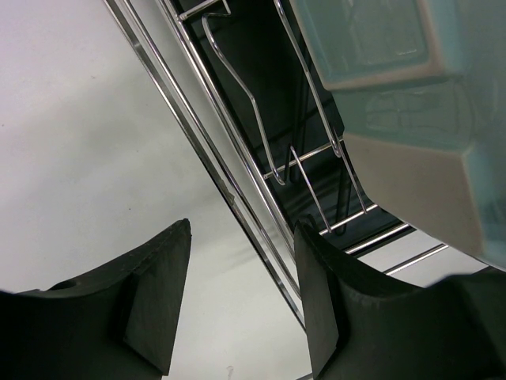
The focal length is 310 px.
Distance from the jaw tips to the dish rack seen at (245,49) along the approach axis?
A: 3.0 cm
B: 12.8 cm
C: 4.9 cm
D: 7.9 cm
B
